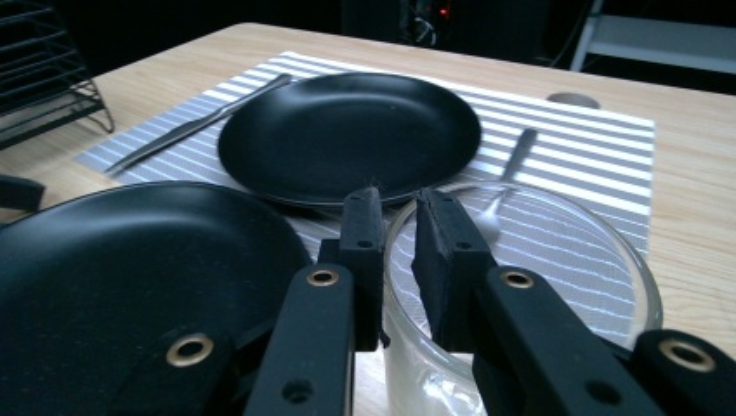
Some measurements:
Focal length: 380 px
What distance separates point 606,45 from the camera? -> 148.2cm.
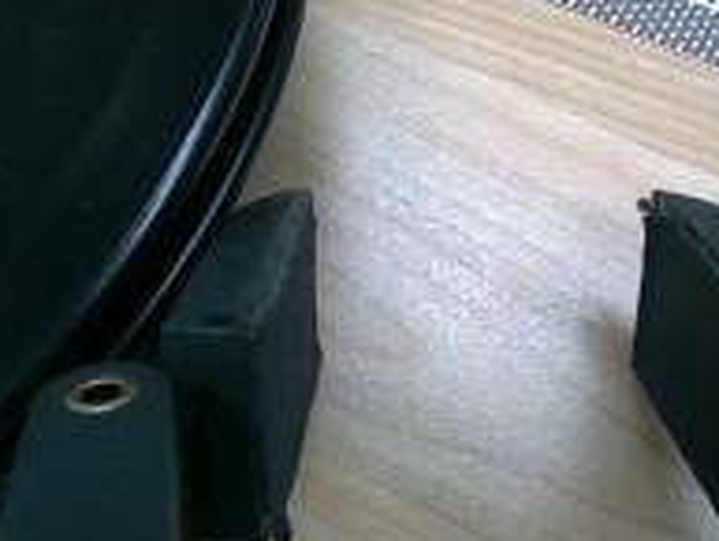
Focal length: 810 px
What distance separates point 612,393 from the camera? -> 10.6cm.
